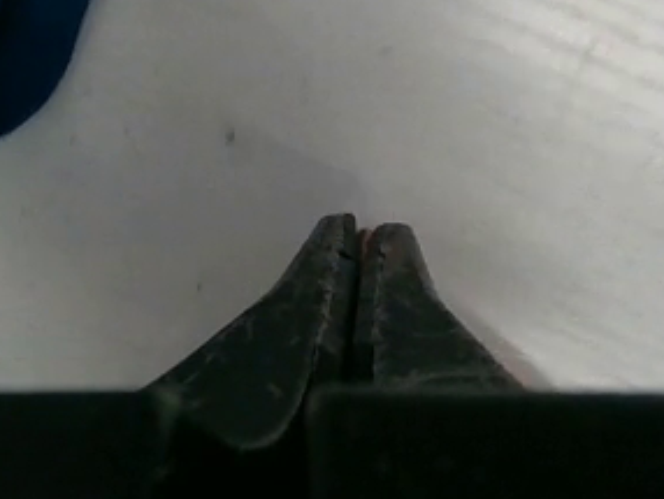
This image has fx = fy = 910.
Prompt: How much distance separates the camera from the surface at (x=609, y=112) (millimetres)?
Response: The surface at (x=609, y=112) sits about 156 mm away.

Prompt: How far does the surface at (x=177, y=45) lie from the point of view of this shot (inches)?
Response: Roughly 6.2 in from the viewpoint.

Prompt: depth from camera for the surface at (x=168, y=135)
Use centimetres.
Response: Estimated at 16.3 cm.

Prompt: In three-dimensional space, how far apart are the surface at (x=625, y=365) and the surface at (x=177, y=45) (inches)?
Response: It comes to 3.9 in.

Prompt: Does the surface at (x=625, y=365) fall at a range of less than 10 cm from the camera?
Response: Nope

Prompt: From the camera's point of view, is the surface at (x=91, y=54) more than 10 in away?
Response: Nope

